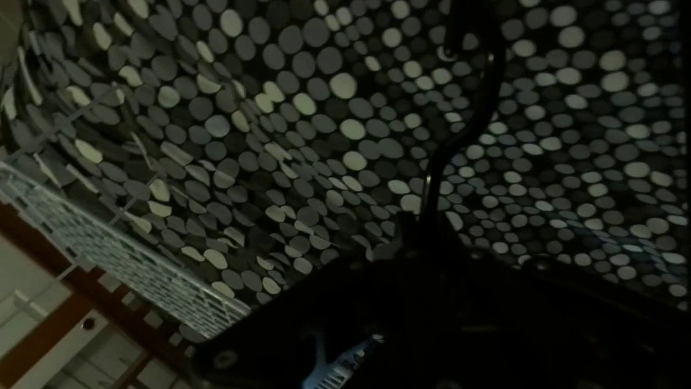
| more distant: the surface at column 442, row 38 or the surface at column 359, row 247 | The surface at column 359, row 247 |
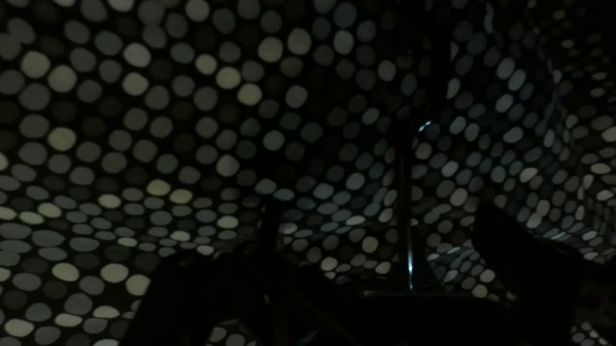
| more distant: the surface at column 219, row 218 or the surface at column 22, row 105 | The surface at column 219, row 218 |
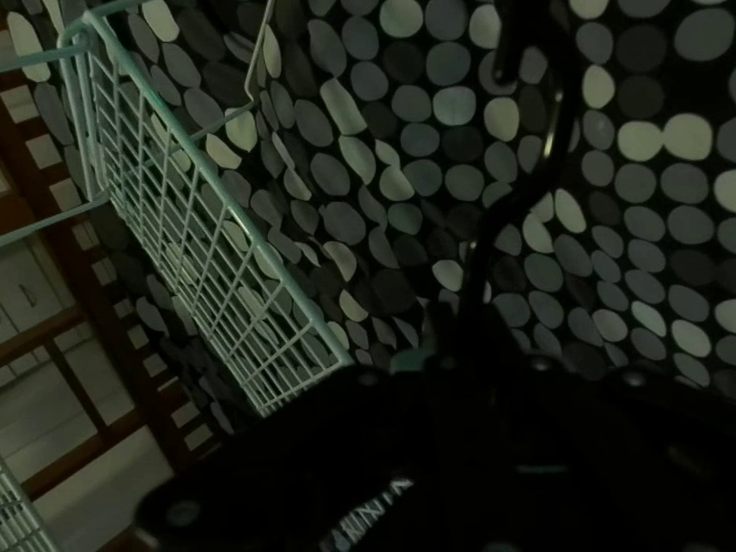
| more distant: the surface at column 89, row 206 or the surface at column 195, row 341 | The surface at column 195, row 341 |
